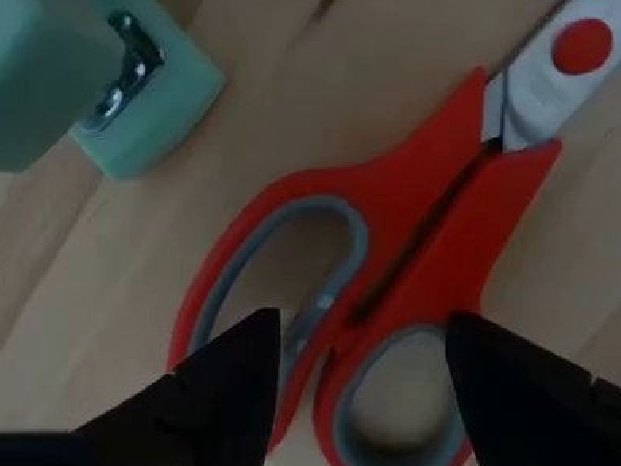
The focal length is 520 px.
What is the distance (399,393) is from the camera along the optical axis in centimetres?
11.5

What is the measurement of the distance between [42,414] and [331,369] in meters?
0.075

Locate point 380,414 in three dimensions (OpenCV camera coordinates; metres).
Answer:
(0.016, 0.042, 0.117)

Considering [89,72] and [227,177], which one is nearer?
[89,72]

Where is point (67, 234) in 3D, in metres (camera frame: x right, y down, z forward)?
(-0.054, 0.000, 0.115)

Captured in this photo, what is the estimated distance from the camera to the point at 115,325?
0.121 meters

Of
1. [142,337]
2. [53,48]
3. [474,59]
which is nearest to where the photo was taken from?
[53,48]

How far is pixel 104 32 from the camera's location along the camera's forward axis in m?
0.074

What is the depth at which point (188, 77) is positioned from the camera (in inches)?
3.90

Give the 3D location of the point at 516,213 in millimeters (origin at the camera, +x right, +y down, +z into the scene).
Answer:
(41, -4, 101)

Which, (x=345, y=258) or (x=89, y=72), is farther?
(x=345, y=258)

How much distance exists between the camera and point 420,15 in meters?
0.098

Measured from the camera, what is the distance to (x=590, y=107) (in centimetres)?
9.9

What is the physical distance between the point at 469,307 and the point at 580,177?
34 millimetres

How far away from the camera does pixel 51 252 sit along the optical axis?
11.7 cm

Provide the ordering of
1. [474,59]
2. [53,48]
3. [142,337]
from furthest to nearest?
[142,337], [474,59], [53,48]

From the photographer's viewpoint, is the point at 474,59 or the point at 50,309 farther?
the point at 50,309

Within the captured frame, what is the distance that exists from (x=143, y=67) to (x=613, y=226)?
0.098m

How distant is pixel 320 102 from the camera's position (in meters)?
0.103

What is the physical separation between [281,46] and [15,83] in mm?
51

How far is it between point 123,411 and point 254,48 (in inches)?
2.78

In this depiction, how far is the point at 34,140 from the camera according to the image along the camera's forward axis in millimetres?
79
